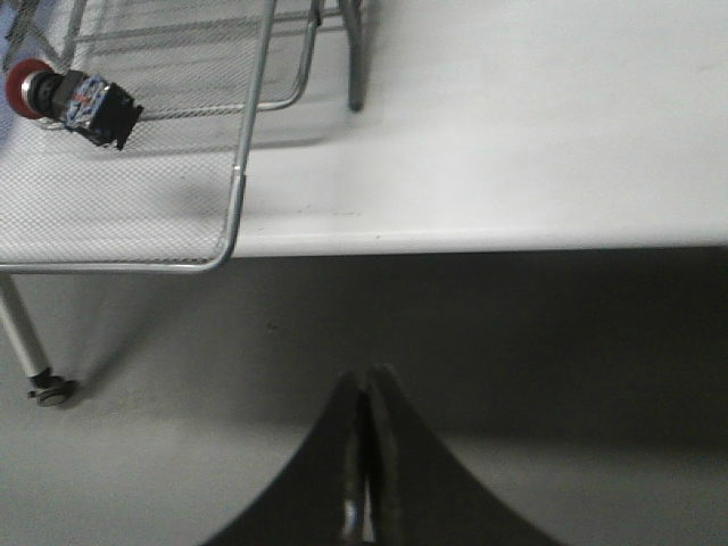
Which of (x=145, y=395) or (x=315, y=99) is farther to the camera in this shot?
(x=145, y=395)

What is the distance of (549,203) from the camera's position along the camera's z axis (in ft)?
1.208

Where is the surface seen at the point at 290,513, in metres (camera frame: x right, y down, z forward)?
(-0.008, 0.030, 0.066)

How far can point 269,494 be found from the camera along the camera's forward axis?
71 millimetres

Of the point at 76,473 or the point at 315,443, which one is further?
the point at 76,473

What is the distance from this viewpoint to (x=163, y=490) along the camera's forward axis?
1.162 meters

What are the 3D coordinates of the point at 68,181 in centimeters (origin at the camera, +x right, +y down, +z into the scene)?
(-25.2, -6.8, 48.8)

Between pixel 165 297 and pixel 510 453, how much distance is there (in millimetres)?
836

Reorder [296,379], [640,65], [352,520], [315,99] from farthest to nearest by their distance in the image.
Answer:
[296,379], [315,99], [640,65], [352,520]

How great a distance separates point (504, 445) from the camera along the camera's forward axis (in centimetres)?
101.5

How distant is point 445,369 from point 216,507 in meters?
0.530

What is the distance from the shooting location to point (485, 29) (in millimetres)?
440

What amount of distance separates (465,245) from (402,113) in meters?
0.119

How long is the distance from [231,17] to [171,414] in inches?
37.48

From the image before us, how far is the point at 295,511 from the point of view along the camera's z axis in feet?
0.217

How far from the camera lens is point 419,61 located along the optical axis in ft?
1.451

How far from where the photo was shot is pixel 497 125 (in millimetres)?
401
